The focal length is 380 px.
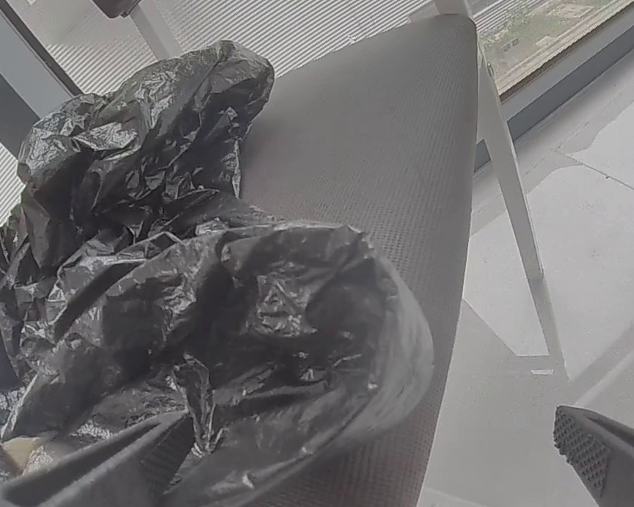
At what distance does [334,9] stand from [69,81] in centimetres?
45.6

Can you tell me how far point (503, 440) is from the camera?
0.434 metres

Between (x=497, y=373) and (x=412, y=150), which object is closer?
(x=412, y=150)

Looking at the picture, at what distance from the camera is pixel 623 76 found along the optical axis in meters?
0.660

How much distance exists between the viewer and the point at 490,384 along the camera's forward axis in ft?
1.604

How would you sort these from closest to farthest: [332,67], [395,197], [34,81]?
[395,197]
[332,67]
[34,81]

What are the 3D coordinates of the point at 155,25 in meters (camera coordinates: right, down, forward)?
(-0.205, -0.273, 0.406)

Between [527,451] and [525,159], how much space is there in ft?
1.860

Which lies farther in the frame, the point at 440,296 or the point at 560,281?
the point at 560,281

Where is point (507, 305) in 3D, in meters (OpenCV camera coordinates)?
(0.295, 0.085, 0.545)

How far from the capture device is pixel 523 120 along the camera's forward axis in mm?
714

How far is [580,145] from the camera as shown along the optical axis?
63.1 centimetres

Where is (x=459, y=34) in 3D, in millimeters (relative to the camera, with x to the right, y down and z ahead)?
(100, -158, 235)

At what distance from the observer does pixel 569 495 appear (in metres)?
0.344

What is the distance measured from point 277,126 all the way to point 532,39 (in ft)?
2.583

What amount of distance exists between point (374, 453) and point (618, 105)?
90.9 cm

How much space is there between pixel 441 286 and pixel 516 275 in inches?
20.97

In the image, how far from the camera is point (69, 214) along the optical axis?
19.6 centimetres

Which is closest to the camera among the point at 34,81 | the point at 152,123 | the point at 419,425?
the point at 419,425

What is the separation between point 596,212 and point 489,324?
273mm

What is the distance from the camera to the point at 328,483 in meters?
0.086

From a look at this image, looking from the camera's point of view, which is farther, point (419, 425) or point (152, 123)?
point (152, 123)

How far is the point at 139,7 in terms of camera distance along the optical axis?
0.387 m
